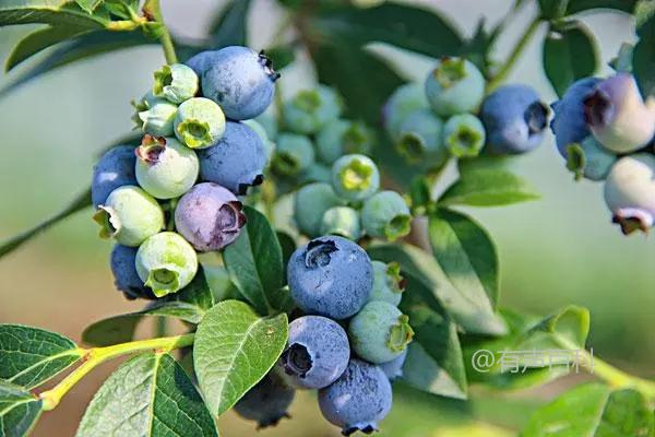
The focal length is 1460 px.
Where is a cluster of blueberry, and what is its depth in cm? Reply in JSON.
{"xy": [183, 170], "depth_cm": 26.9}
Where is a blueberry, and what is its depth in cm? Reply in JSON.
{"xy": [330, 278], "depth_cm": 26.7}
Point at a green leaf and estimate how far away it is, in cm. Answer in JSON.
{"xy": [443, 290], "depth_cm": 33.4}
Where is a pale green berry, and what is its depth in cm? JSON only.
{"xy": [129, 215], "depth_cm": 26.9}
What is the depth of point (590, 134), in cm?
29.3
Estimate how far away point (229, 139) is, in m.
0.274
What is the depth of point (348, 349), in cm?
27.1
